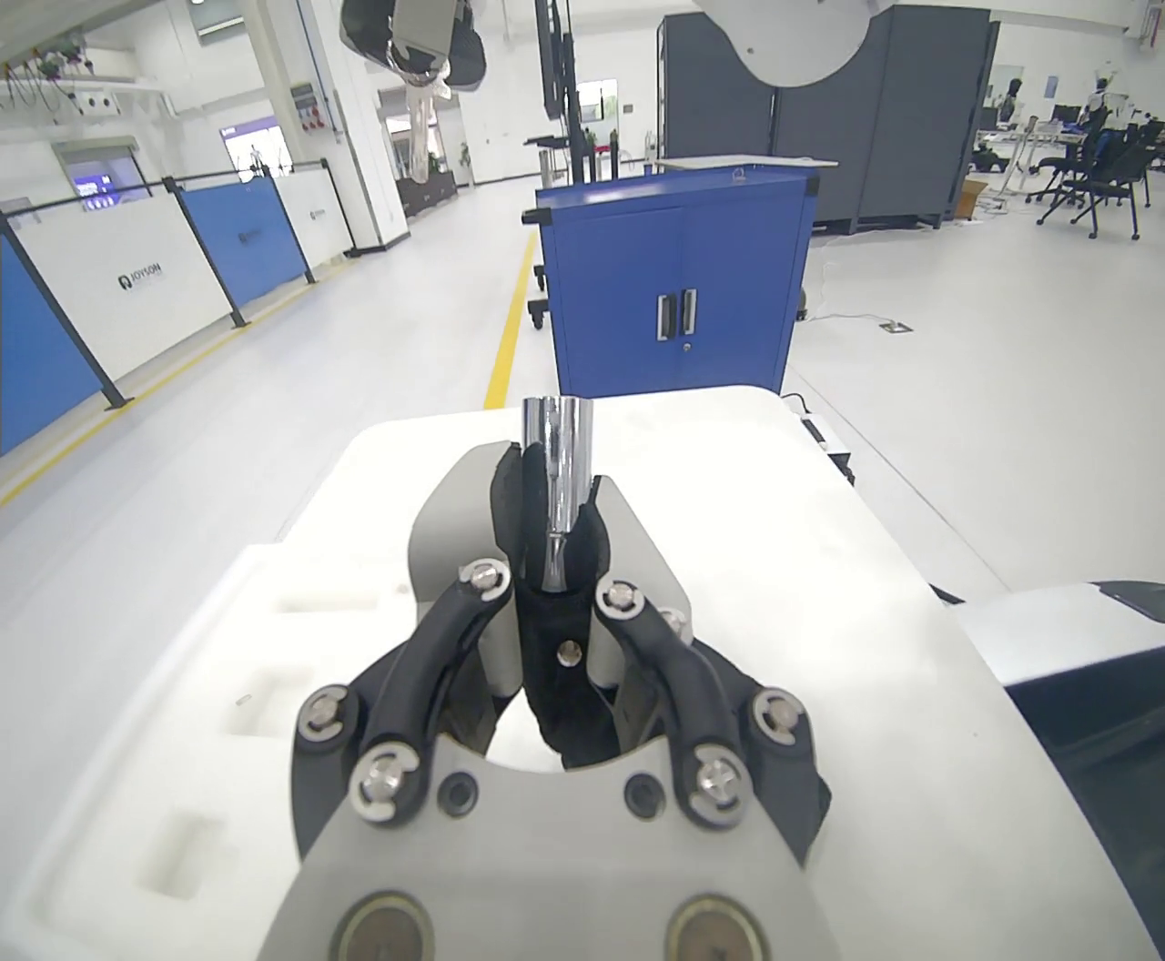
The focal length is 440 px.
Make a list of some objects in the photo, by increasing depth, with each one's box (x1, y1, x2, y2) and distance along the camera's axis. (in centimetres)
- blue metal cabinet: [532, 165, 816, 397], 104.1 cm
- dark gray metal cabinet: [859, 5, 990, 217], 282.0 cm
- white barrier panel: [20, 194, 230, 379], 292.9 cm
- dark gray metal cabinet: [772, 12, 891, 223], 313.4 cm
- dark gray metal cabinet: [658, 13, 774, 157], 319.1 cm
- cardboard box: [954, 179, 988, 220], 369.1 cm
- blue barrier panel: [183, 177, 307, 305], 386.3 cm
- white barrier panel: [273, 169, 352, 267], 472.3 cm
- dark gray metal cabinet: [397, 171, 458, 217], 648.1 cm

